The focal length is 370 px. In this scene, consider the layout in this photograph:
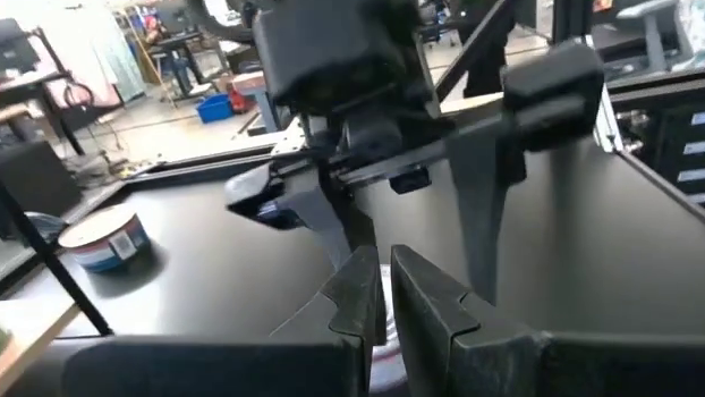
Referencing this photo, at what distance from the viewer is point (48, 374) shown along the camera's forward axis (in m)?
0.305

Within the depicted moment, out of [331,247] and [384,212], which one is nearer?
[331,247]

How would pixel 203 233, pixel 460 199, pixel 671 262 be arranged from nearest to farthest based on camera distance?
pixel 460 199 → pixel 671 262 → pixel 203 233

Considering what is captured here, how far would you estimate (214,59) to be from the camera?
4582 mm

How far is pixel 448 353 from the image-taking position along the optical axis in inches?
2.37

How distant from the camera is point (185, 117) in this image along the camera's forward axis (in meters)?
4.582

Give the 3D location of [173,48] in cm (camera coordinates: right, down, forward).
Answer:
(-215.3, -181.1, 440.3)

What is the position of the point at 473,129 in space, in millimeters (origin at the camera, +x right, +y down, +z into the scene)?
(50, -29, 153)

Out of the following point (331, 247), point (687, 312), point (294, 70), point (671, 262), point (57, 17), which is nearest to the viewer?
point (294, 70)

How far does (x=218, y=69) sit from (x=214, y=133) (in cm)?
124.0

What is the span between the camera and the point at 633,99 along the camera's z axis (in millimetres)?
503

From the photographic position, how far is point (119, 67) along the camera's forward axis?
425.4 cm

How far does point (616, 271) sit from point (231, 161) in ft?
1.784

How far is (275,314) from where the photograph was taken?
1.014 feet

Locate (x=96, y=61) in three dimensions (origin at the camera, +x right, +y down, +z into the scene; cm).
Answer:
(-283.2, -151.3, 403.5)

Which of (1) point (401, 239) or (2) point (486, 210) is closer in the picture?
(2) point (486, 210)

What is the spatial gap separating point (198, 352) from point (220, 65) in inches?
202.98

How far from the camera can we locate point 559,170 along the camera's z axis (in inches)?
16.00

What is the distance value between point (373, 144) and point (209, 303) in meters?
0.251

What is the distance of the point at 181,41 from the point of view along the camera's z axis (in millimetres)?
4382

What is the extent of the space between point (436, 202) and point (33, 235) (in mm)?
363

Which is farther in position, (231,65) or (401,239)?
(231,65)

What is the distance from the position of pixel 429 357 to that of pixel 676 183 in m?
0.674
